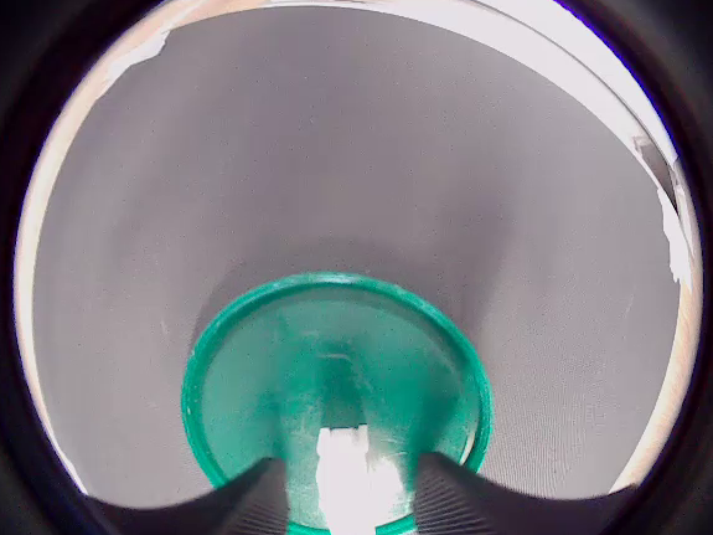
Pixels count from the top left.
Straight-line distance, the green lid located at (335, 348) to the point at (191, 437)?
0.053 m.
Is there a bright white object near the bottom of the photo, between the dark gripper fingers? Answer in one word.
Yes
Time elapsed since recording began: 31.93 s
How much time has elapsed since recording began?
31.93 seconds have elapsed since recording began.
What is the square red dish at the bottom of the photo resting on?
It's round and green, on a gray surface.
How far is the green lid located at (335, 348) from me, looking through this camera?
0.081 m.
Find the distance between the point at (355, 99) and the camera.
0.091 m.
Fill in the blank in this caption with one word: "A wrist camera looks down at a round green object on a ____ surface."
Gray
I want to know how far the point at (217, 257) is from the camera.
0.087 m.
